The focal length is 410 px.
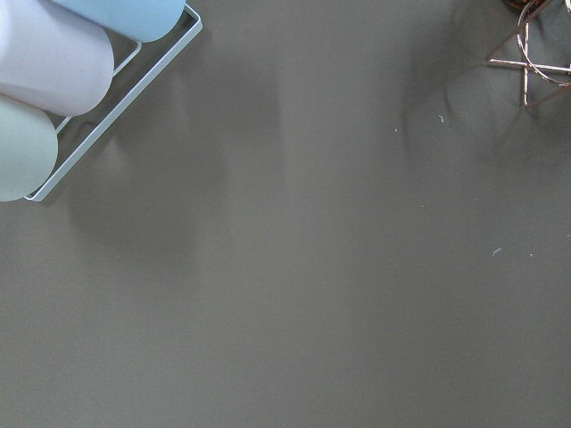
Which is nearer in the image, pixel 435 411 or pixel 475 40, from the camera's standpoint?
pixel 435 411

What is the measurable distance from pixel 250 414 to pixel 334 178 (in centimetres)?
22.8

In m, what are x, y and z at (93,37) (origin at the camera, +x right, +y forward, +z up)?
(-0.132, 0.283, 0.123)

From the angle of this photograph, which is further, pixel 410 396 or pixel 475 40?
pixel 475 40

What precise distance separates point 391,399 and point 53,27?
391mm

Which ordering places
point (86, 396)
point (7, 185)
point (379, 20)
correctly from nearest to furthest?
point (7, 185)
point (86, 396)
point (379, 20)

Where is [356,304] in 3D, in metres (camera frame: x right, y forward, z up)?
(0.065, 0.384, -0.081)

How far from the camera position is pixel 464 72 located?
1.332 feet

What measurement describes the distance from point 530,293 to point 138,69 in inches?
16.75

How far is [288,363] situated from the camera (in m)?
0.377

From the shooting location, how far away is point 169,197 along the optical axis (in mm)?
384

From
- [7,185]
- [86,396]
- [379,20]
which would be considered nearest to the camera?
[7,185]

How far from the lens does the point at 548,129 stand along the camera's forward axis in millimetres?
405

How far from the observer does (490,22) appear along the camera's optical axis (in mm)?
412

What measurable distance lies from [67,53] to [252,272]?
22.4 centimetres

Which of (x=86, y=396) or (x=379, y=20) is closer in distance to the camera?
(x=86, y=396)

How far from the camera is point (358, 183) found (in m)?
0.393

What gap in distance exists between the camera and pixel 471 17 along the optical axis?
411mm

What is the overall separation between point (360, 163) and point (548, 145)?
18.6cm

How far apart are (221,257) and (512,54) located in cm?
34.7

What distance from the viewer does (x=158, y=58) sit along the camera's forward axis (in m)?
0.391

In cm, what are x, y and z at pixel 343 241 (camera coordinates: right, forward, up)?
(5.4, 38.8, -2.3)

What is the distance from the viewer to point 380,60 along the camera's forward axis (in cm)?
40.3
